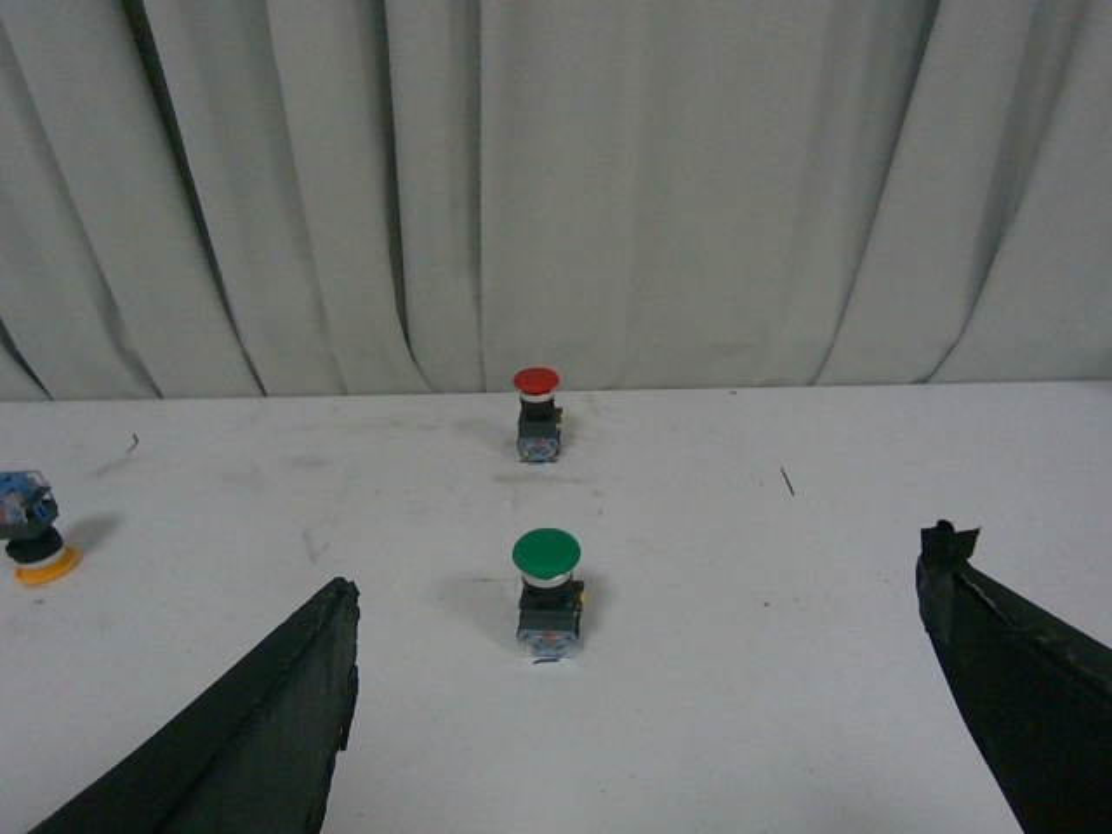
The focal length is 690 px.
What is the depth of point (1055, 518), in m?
0.53
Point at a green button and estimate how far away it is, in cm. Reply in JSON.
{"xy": [546, 551], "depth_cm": 39.1}
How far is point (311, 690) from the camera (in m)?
0.08
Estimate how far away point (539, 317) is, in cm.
65.4
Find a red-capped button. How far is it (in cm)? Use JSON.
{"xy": [534, 381], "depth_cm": 57.5}
